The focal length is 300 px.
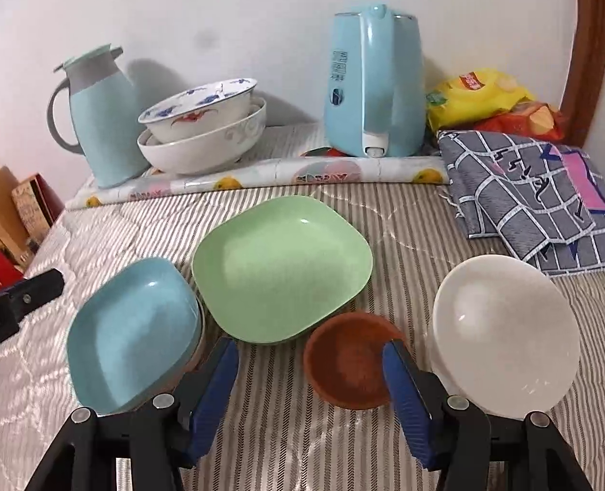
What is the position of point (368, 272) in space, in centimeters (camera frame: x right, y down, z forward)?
(5.2, 2.1, 23.1)

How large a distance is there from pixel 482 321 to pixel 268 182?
0.27m

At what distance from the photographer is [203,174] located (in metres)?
0.37

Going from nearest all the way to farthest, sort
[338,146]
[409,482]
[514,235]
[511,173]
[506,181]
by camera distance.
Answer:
[409,482]
[514,235]
[506,181]
[511,173]
[338,146]

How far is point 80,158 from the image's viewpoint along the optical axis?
1.743 feet

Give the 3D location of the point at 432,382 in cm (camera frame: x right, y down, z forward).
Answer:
(3.9, 4.1, 7.6)

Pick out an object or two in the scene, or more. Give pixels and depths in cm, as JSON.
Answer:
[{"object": "blue kettle", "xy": [372, 80], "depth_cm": 24.9}, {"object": "green plate", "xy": [281, 268], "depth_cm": 27.5}, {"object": "small brown bowl", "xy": [348, 362], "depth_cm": 19.9}, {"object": "checked cloth", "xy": [536, 196], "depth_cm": 25.6}, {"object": "blue plate", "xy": [132, 333], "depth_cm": 23.4}, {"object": "white bowl", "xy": [502, 335], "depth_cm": 18.6}]

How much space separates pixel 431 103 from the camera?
36.1cm

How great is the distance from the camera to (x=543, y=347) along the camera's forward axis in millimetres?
156

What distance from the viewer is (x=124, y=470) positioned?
152mm

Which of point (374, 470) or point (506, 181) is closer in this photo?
point (374, 470)

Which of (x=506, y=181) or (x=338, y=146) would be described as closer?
(x=506, y=181)

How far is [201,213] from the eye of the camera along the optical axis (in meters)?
0.34

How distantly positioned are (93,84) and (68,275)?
28.1 cm

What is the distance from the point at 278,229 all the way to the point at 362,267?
0.335 ft

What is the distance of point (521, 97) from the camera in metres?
0.29

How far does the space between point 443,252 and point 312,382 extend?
181 mm

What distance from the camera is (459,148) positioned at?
27.5 cm
